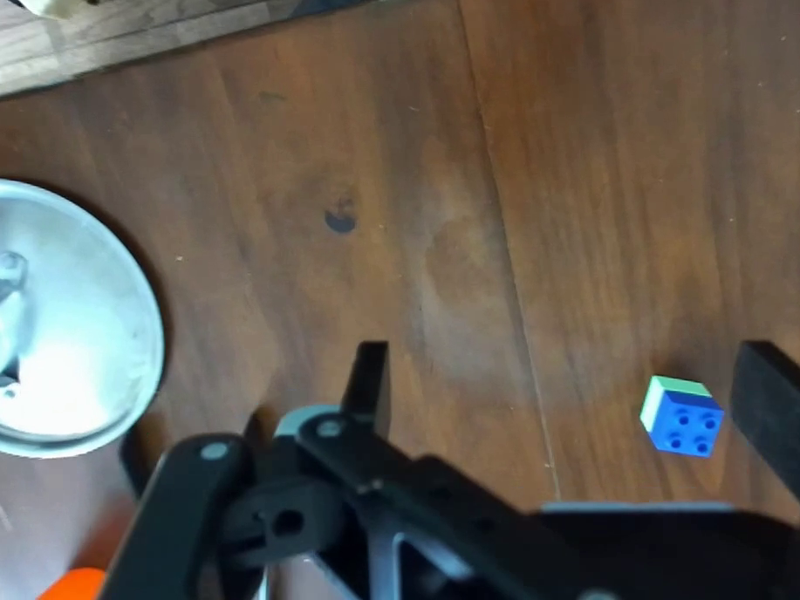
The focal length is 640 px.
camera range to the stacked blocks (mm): 377
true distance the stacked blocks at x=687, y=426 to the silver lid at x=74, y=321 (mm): 394
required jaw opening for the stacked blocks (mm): 50
